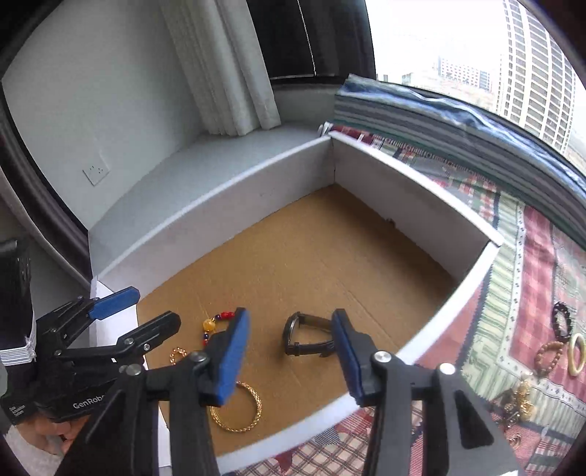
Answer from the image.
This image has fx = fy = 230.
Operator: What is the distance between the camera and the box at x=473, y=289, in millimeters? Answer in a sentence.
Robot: Seen from the camera, the box at x=473, y=289 lies at a depth of 150 millimetres.
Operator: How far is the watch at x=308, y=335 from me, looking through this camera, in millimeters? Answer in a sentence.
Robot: The estimated depth of the watch at x=308, y=335 from the camera is 257 millimetres.
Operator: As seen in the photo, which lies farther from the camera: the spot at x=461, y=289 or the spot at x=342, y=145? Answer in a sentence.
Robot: Of the spot at x=461, y=289 and the spot at x=342, y=145, the one farther from the camera is the spot at x=342, y=145.
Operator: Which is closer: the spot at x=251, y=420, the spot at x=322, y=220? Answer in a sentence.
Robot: In this photo, of the spot at x=251, y=420 and the spot at x=322, y=220, the one closer to the camera is the spot at x=251, y=420.
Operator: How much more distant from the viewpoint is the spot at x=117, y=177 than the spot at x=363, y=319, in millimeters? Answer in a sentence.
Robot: Taking the spot at x=363, y=319 as the reference, the spot at x=117, y=177 is farther away by 388 millimetres.
